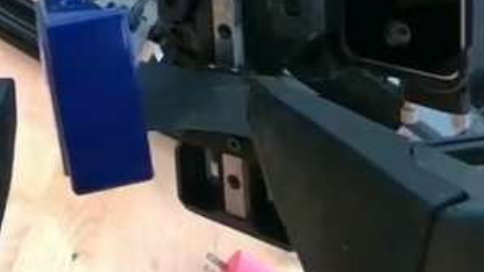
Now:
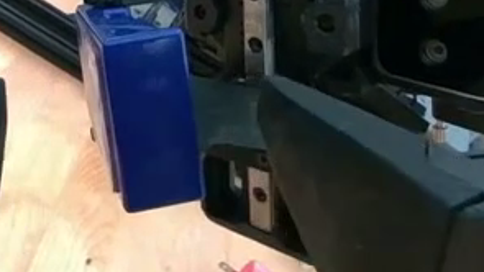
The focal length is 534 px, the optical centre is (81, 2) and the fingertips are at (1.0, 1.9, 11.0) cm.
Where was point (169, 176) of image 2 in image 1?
[117, 156]
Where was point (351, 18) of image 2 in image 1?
[316, 2]
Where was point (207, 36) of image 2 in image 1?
[180, 25]
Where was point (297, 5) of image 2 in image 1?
out of view
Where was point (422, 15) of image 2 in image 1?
out of view
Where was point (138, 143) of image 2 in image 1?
[85, 123]
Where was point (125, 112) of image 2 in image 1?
[71, 93]
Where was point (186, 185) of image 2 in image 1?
[134, 166]
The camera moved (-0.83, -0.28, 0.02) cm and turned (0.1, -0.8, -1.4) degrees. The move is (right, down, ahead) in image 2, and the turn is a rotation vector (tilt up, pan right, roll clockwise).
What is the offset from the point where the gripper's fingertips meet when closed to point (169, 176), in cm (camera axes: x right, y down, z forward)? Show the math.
In image 1: (117, 156)
Lens distortion: small
Corrected for the turn = (117, 156) rotated by (-0.1, 0.8, 1.4) degrees = (121, 158)
Shift in x = 121 - 169 = -48 px
Pixels from centre = 121 - 81 = 40 px
Depth = (focal length * move right - pixels from centre * move ahead) / shift = (534 * (-0.83) - 40 * 0.02) / (-48) = (-443.22 - 0.8) / (-48) = -444.02 / (-48) = 9.3 cm
Right of the camera = (x - centre x) * depth / focal length = (169 - 81) * 9.3 / 534 = 1.5 cm
Down from the camera = (y - centre y) * depth / focal length = (176 - 2) * 9.3 / 534 = 3.0 cm
From the fingertips = (right, down, depth) - fingertips = (1.5, 3.0, 9.3) - (1.0, 1.9, 11.0) = (0.5, 1.1, -1.7) cm
If I closed now, would that point be between the fingertips? yes
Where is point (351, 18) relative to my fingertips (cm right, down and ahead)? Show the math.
In image 1: (316, 2)
Lens distortion: small
Corrected for the turn = (316, 2) rotated by (-0.1, 0.8, 1.4) degrees = (325, 9)
Shift in x = 325 - 351 = -26 px
Pixels from centre = 325 - 81 = 244 px
Depth = (focal length * move right - pixels from centre * move ahead) / shift = (534 * (-0.83) - 244 * 0.02) / (-26) = (-443.22 - 4.88) / (-26) = -448.1 / (-26) = 17.2 cm
Right of the camera = (x - centre x) * depth / focal length = (351 - 81) * 17.2 / 534 = 8.7 cm
Down from the camera = (y - centre y) * depth / focal length = (18 - 2) * 17.2 / 534 = 0.5 cm
From the fingertips = (right, down, depth) - fingertips = (8.7, 0.5, 17.2) - (1.0, 1.9, 11.0) = (7.7, -1.4, 6.2) cm
If I closed now, would that point be between the fingertips? no
